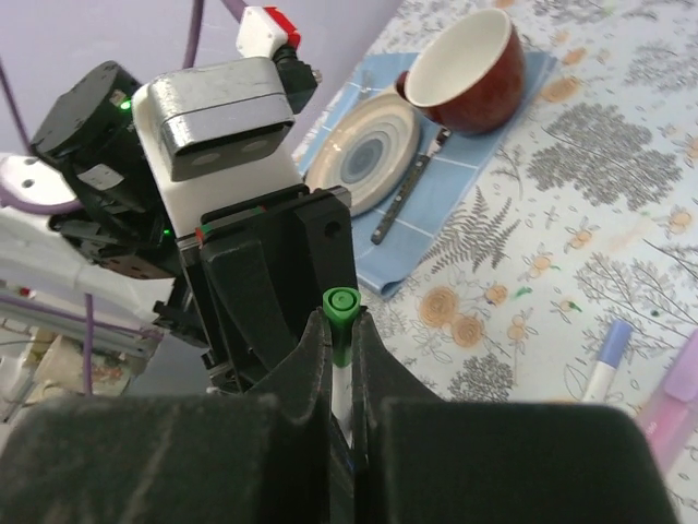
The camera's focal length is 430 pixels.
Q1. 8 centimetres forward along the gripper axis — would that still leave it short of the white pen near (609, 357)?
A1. no

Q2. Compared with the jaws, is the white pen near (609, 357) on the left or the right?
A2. right

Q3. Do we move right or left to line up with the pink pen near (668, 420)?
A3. right

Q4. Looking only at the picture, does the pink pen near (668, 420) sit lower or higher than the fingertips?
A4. lower

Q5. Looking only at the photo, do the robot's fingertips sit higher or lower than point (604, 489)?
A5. higher

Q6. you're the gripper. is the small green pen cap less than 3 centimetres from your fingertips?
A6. yes

